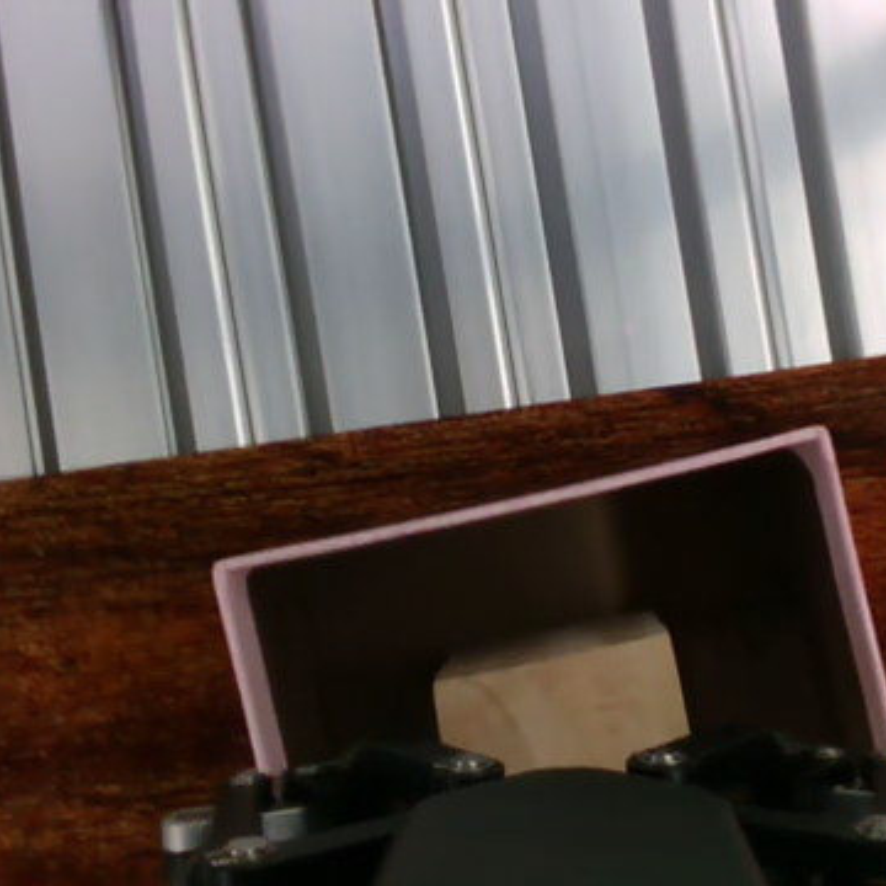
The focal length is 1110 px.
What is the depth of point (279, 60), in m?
0.338
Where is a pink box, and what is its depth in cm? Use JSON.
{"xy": [702, 540], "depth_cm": 32.9}
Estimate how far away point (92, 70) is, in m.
0.336
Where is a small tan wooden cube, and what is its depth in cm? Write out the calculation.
Position in the image: (567, 700)
Opposite edges: (442, 728), (679, 683)
Size in pixels = sqrt((679 - 442)^2 + (728 - 683)^2) = 241 px
True size: about 5.8 cm
Depth = focal length * true size / size in pixels = 1110 * 5.8 / 241 = 26.7 cm
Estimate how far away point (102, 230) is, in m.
0.334
